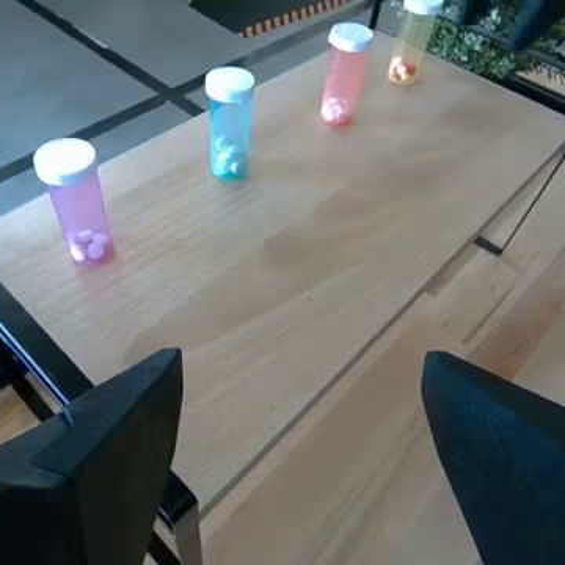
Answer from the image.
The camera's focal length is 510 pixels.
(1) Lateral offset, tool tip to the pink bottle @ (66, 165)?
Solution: Left by 98 millimetres.
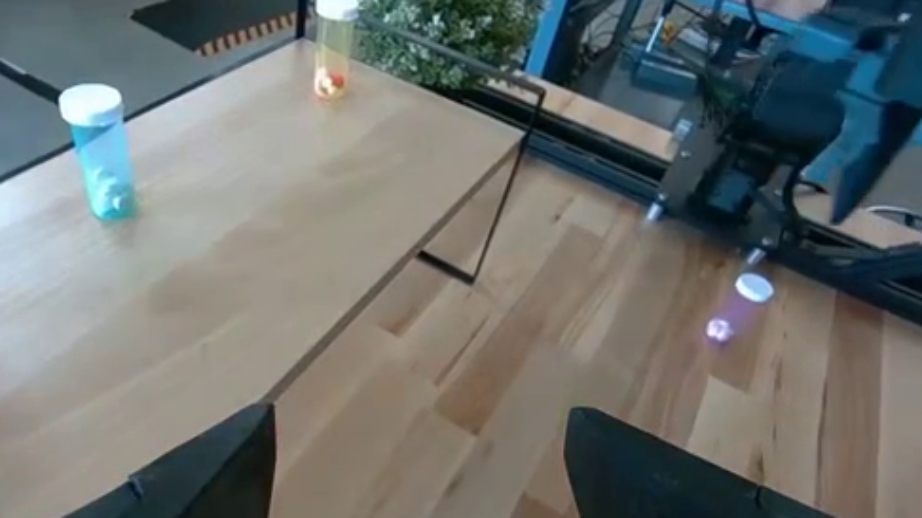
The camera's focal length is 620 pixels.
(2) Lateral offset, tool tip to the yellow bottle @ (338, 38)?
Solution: Left by 37 millimetres.
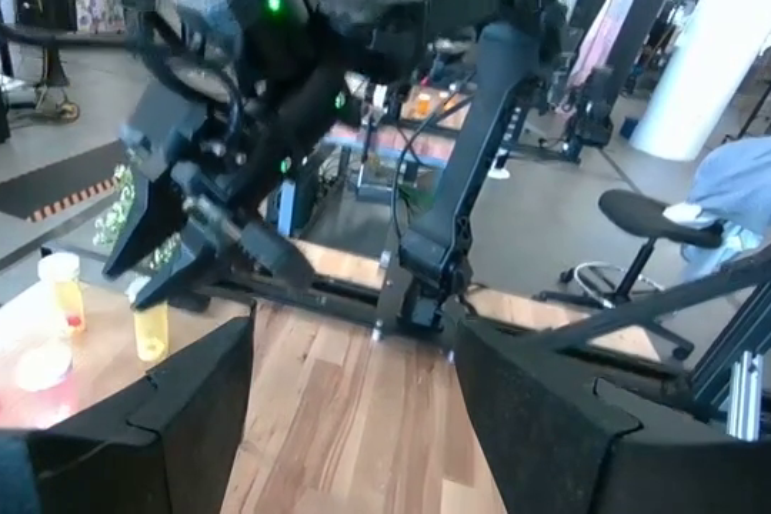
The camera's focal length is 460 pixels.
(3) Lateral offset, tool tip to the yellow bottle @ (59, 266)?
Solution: Left by 205 millimetres.
